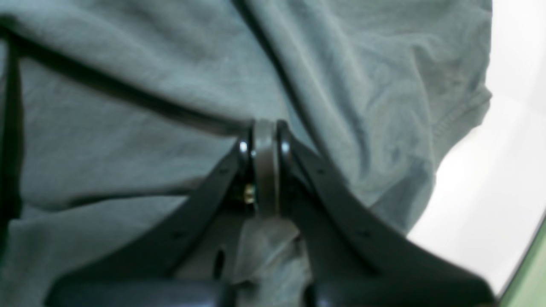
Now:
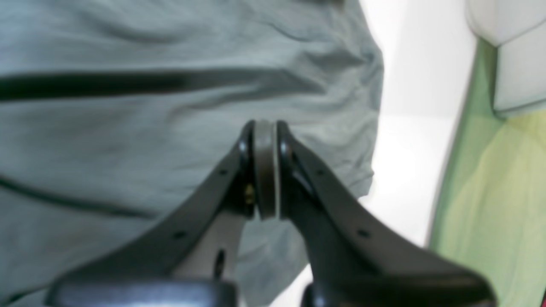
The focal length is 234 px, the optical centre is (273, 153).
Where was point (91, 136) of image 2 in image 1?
[208, 43]
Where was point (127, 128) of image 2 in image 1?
[249, 43]
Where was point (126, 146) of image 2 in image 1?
[243, 65]
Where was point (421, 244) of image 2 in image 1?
[516, 267]
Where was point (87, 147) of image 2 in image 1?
[201, 55]
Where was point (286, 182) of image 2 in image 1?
on the gripper
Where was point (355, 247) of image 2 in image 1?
on the gripper
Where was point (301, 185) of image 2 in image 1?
on the gripper
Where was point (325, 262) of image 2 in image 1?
on the gripper
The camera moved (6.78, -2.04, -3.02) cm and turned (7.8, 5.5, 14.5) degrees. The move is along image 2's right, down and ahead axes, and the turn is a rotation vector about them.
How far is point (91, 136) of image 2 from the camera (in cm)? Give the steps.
Same point in image 1: (208, 43)
Lens distortion: small
Corrected for the turn = (208, 43) rotated by (-7.8, -5.5, -14.5) degrees = (165, 98)
Shift in x = 165 - 91 = 74 px
Pixels from centre = 165 - 273 = -108 px
Depth = (focal length · move right - pixels from centre · move ahead) / shift = (234 · 6.78 - (-108) · (-3.02)) / 74 = (1586.52 - 326.16) / 74 = 1260.36 / 74 = 17.0 cm
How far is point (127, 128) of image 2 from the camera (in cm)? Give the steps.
Same point in image 1: (249, 43)
Lens distortion: small
Corrected for the turn = (249, 43) rotated by (-7.8, -5.5, -14.5) degrees = (206, 90)
Shift in x = 206 - 127 = 79 px
Pixels from centre = 206 - 273 = -67 px
Depth = (focal length · move right - pixels from centre · move ahead) / shift = (234 · 6.78 - (-67) · (-3.02)) / 79 = (1586.52 - 202.34) / 79 = 1384.18 / 79 = 17.5 cm
